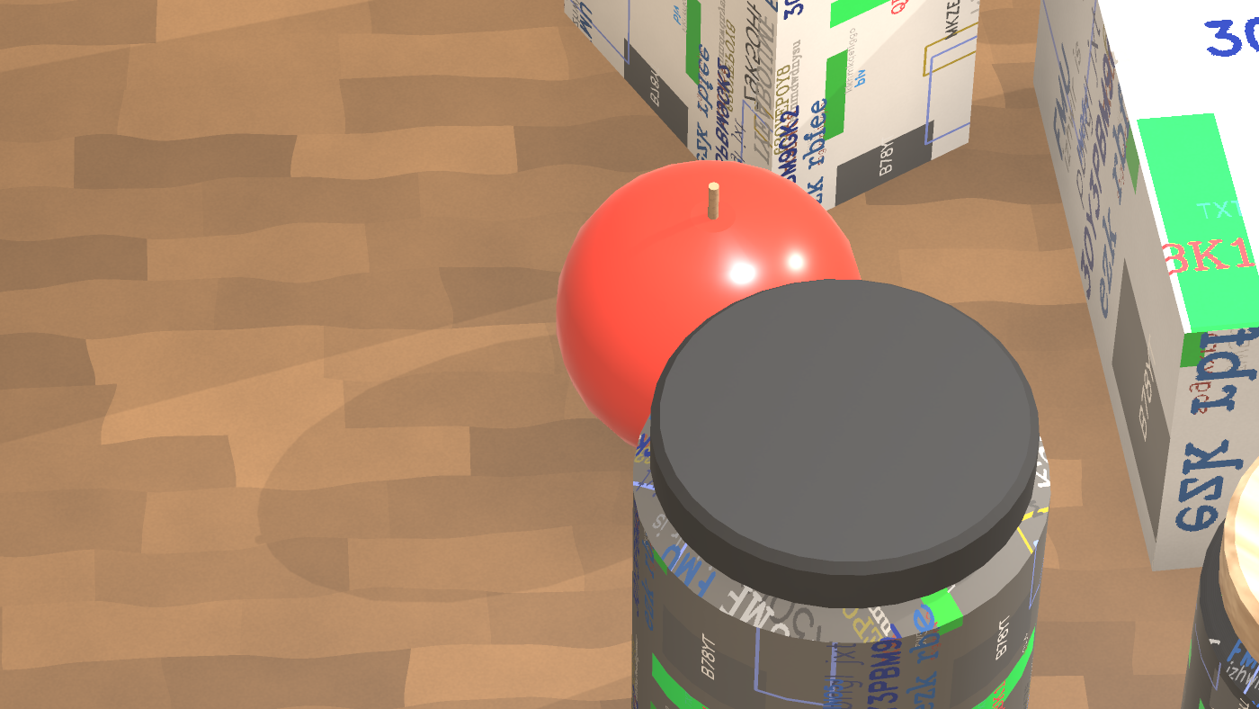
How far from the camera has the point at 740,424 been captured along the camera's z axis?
1028mm

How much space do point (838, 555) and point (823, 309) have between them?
6.8 cm

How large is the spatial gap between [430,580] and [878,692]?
0.551 feet

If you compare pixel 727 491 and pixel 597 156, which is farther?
pixel 597 156

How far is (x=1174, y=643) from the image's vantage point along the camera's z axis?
1.151m

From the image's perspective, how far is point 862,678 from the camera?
1024mm

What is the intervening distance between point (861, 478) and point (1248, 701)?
0.304ft

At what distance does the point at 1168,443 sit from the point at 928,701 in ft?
0.404

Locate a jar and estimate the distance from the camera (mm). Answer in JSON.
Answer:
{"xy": [838, 509], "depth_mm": 1012}

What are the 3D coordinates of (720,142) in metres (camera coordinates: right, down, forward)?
(0.023, -0.054, 1.235)

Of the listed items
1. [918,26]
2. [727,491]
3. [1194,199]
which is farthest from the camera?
[918,26]

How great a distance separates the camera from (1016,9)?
50.80 inches

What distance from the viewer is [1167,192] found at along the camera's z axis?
3.695 feet

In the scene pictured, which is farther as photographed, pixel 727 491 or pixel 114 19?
pixel 114 19

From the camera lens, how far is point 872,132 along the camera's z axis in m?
1.230

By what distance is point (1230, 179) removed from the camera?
112.9 centimetres

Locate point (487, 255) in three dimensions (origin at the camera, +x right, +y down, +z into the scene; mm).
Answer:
(-36, -25, 1231)

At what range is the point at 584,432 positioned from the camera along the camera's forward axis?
46.97 inches
